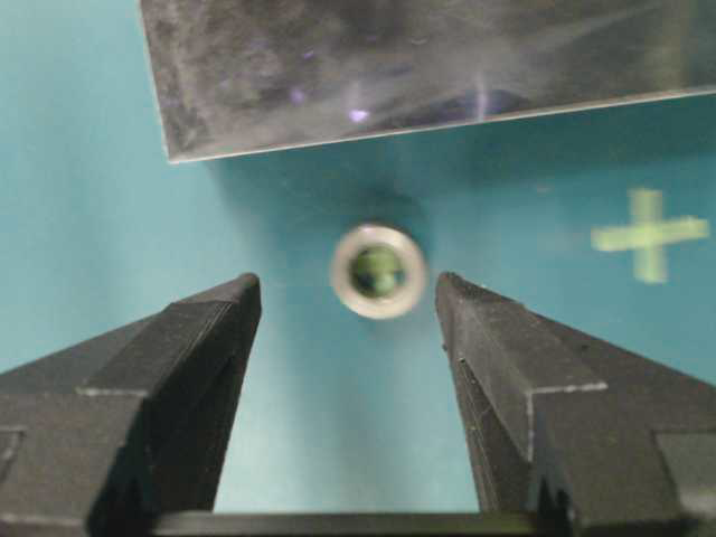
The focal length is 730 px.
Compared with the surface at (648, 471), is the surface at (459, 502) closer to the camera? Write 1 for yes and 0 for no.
0
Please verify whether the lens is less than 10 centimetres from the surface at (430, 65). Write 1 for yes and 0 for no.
0
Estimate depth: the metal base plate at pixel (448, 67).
16.5 centimetres
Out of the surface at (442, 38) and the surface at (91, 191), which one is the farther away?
the surface at (91, 191)
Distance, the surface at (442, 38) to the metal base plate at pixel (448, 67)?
0.6 centimetres
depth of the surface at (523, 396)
9.4 centimetres
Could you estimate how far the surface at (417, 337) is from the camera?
20.7 centimetres
